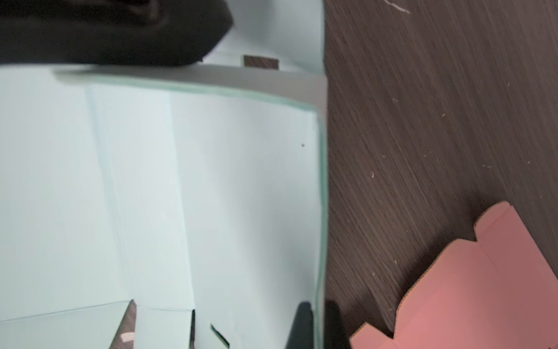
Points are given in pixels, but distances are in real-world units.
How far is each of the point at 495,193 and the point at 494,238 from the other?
1.39 inches

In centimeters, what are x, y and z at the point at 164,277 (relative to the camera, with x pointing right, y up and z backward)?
(-6.9, -5.8, -21.2)

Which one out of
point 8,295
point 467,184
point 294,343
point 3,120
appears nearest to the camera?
point 294,343

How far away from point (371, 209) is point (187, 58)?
0.615 ft

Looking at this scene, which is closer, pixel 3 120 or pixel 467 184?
pixel 3 120

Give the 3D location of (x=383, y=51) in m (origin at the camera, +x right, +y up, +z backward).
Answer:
(0.074, 0.081, -0.205)

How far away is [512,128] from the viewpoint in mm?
231

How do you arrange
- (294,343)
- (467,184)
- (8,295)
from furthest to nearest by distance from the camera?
1. (467,184)
2. (8,295)
3. (294,343)

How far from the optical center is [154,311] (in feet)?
0.71

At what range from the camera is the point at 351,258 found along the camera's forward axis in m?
0.23

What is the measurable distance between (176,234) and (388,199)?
14.6 cm

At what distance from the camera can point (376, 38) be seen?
20.3 centimetres

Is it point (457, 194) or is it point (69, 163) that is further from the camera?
point (457, 194)

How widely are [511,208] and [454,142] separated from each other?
0.08 meters

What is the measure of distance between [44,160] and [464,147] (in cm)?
27.8

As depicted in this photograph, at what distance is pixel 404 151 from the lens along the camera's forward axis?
8.78 inches

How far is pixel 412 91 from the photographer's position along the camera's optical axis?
0.21 meters

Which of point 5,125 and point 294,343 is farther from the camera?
point 5,125

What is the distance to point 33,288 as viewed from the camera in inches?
8.23

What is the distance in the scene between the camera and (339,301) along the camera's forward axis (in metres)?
0.24

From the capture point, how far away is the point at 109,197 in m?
0.20

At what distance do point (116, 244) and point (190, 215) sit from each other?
4.8 cm

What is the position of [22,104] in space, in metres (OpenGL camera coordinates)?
(-0.136, 0.037, -0.184)
